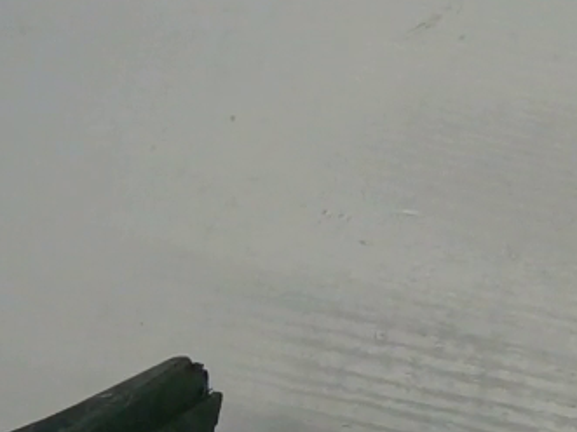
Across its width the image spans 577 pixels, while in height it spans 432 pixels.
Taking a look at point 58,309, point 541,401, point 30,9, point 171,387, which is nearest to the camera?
point 171,387

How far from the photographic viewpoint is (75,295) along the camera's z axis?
217 millimetres

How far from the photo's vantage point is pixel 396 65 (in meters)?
0.22

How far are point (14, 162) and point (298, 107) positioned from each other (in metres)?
0.08

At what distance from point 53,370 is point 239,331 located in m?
0.05

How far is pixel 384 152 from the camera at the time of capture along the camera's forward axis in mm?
208

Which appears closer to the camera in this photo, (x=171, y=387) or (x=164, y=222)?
(x=171, y=387)

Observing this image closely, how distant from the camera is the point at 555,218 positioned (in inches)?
7.46

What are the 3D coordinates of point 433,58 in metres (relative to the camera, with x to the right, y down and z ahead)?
(0.041, -0.044, 0.214)

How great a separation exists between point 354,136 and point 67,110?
0.08m

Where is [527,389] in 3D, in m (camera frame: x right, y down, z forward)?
(0.059, 0.043, 0.177)

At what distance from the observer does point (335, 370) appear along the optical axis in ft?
0.63

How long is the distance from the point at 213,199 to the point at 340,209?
3.5 cm

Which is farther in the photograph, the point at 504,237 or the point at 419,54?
the point at 419,54

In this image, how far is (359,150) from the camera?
21.0 cm

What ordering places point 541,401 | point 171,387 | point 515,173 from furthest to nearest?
1. point 515,173
2. point 541,401
3. point 171,387

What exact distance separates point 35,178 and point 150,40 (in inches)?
2.01

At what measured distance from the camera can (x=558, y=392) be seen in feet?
0.57

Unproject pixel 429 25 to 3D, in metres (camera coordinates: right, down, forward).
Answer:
(0.041, -0.054, 0.217)

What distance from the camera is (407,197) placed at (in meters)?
0.20

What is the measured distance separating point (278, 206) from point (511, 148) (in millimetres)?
65

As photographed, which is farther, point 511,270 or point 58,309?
point 58,309

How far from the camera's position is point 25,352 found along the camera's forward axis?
0.705ft
